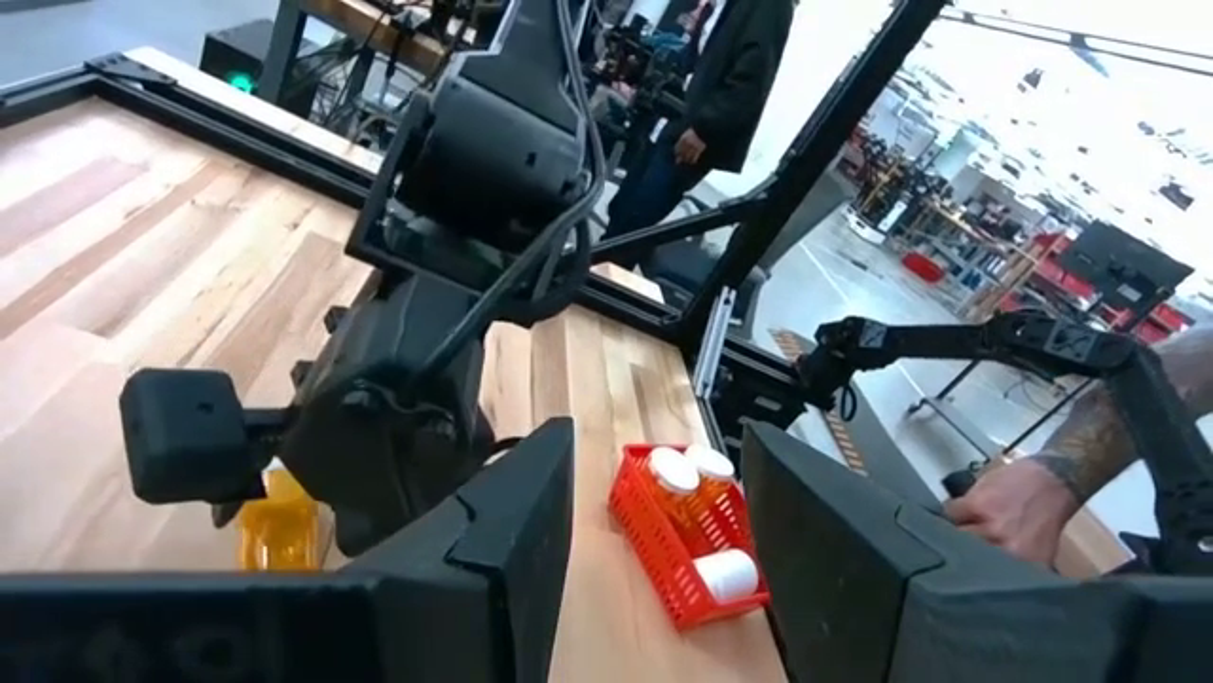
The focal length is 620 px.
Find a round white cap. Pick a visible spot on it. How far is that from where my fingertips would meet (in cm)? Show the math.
Where the fingertips would meet: pixel (667, 455), depth ≈ 11.0 cm
Round white cap: pixel (671, 467), depth ≈ 50.5 cm
Ahead = object depth − fingertip depth = 50.5 − 11.0 = 39.5 cm
Right of the fingertips ≈ 4.0 cm
Down from the fingertips ≈ 7.9 cm
Straight-line distance = √(ahead² + right² + down²) = √(39.5² + 4.0² + 7.9²) = 40.5 cm
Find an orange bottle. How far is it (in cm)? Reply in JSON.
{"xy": [279, 518], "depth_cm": 33.6}
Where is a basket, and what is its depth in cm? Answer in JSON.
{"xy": [723, 520], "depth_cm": 54.6}
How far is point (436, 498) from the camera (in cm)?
22.9
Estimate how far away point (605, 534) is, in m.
0.510
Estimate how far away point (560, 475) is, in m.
0.085
